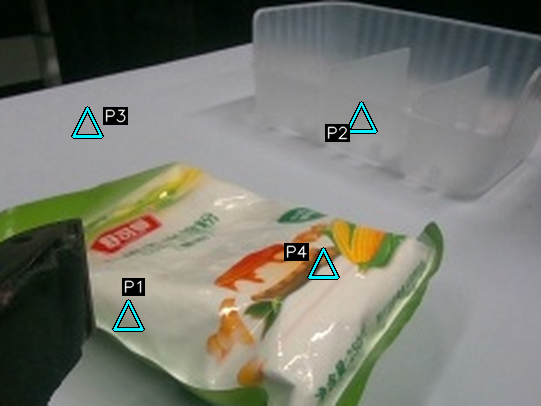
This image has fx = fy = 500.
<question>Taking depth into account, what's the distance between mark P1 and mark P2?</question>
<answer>It comes to 242 millimetres.</answer>
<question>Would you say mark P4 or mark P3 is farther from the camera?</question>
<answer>Mark P3 sits farther back.</answer>
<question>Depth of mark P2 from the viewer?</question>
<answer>Maybe 367 millimetres.</answer>
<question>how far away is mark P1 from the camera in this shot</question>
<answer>185 millimetres, roughly.</answer>
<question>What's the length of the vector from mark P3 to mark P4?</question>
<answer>Roughly 314 millimetres in a straight line.</answer>
